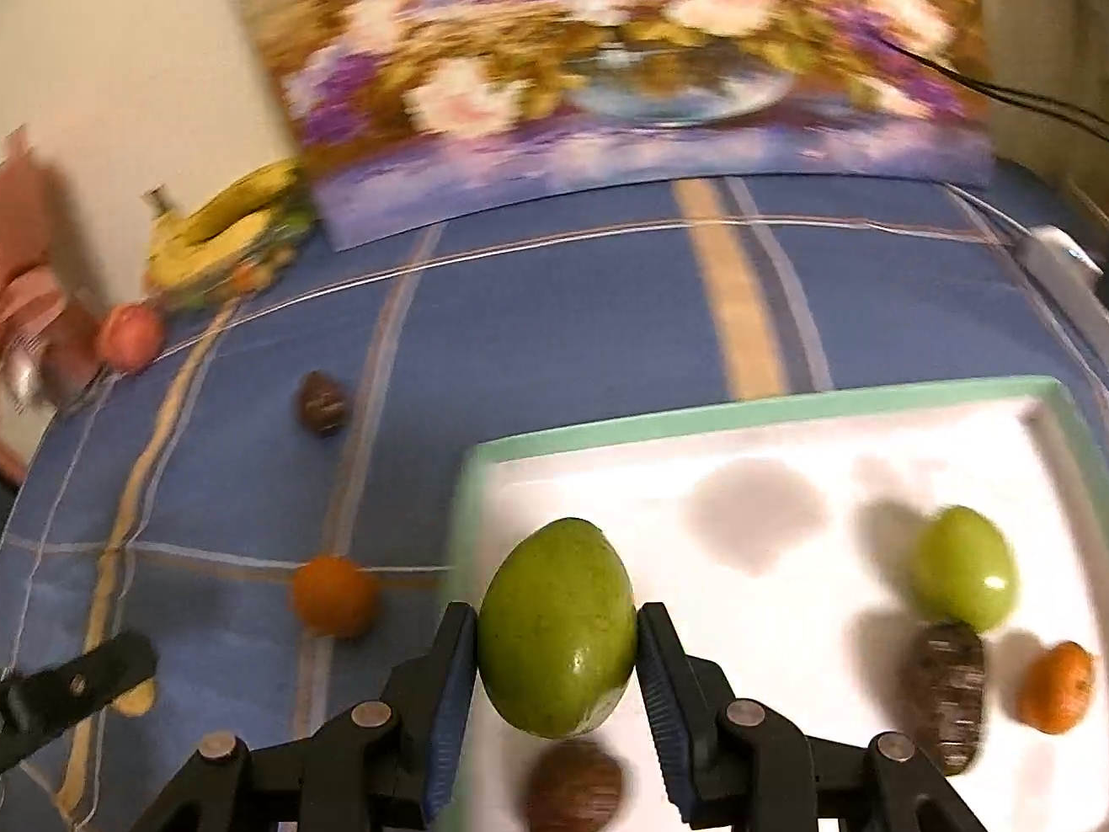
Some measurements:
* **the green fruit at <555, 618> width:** 3.4 centimeters.
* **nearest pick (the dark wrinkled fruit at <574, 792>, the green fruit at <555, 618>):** The green fruit.
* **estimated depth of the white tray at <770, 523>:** 18.9 centimeters.
